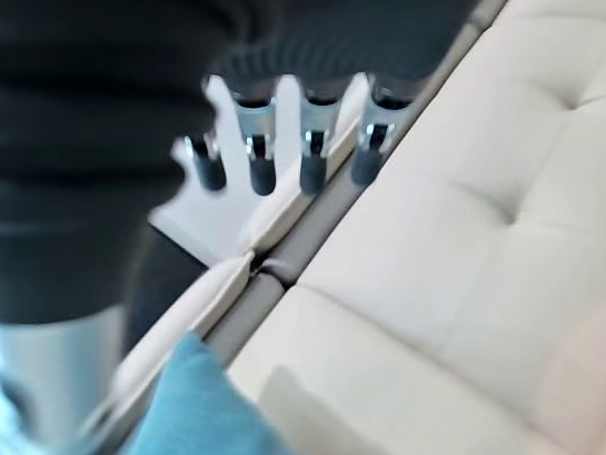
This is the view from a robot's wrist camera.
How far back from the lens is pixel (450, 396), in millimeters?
344 millimeters

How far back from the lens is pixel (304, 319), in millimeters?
414 millimeters

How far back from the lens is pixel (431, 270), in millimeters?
422 millimeters

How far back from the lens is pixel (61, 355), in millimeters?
101 millimeters

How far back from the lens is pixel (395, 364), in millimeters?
364 millimeters

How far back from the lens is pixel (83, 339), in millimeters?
101 millimeters

